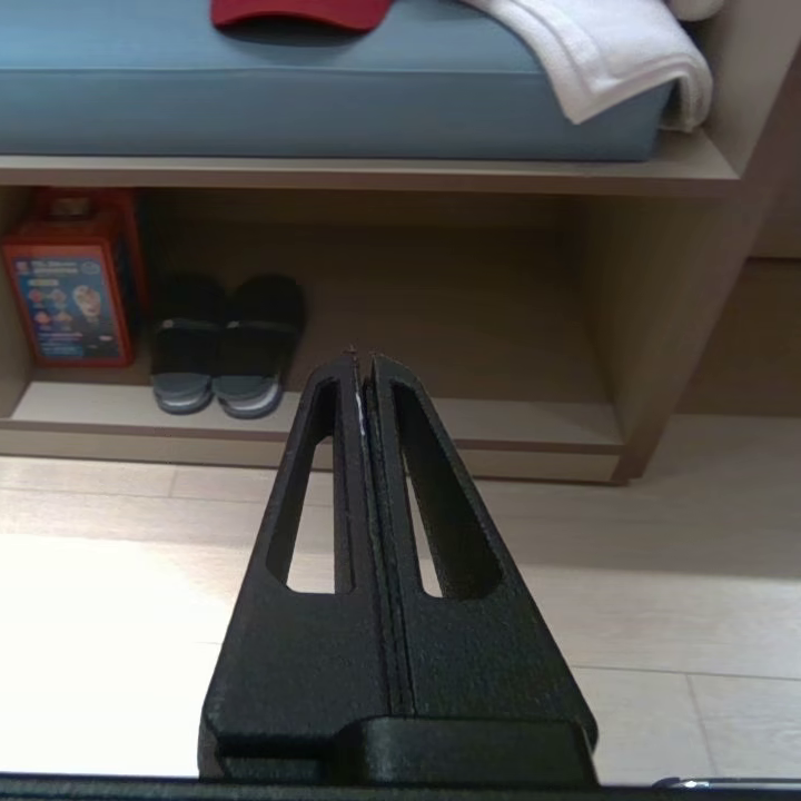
> depth from camera for the slipper at 264,329
(in mm) Roughly is fine.
1011 mm
> The slipper at 264,329: how wide, in mm? Roughly is fine.
101 mm
